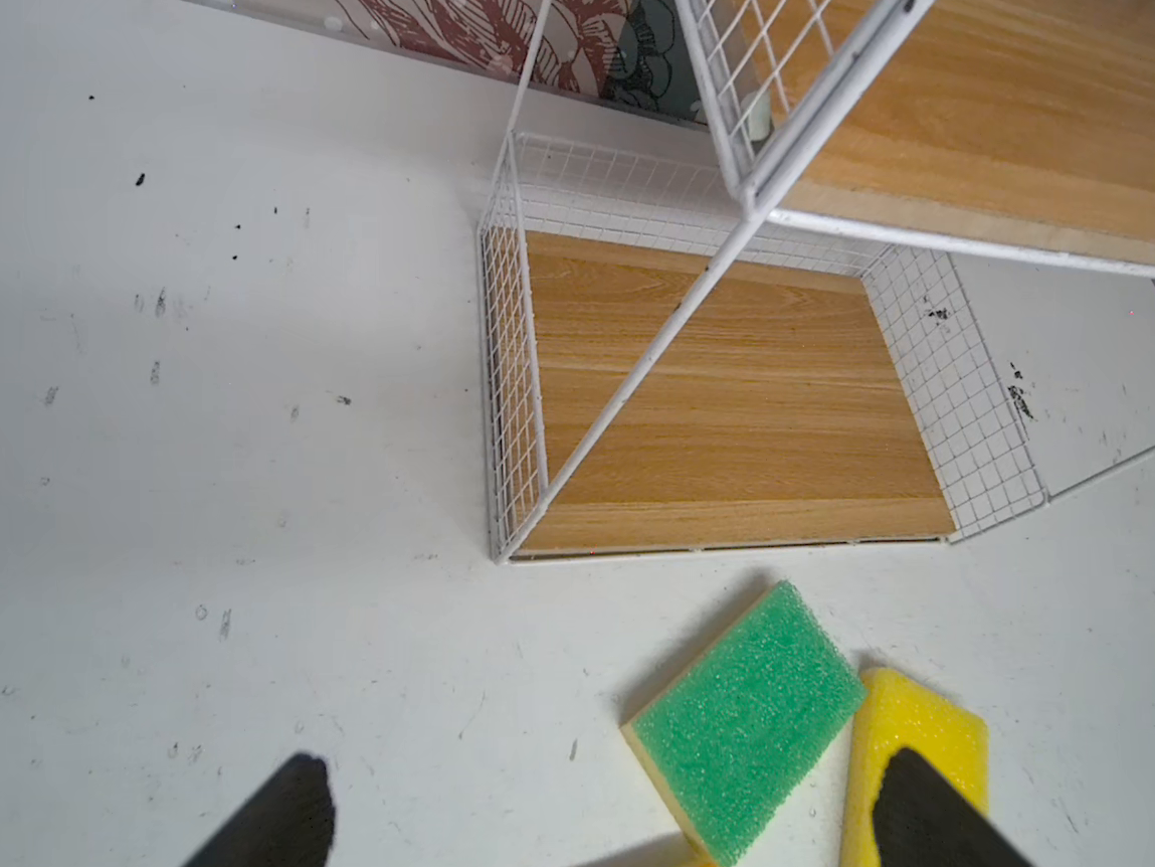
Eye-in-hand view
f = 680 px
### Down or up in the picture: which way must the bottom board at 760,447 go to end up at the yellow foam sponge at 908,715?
down

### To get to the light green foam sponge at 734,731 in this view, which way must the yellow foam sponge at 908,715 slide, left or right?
left

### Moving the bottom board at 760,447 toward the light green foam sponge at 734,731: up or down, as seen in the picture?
down

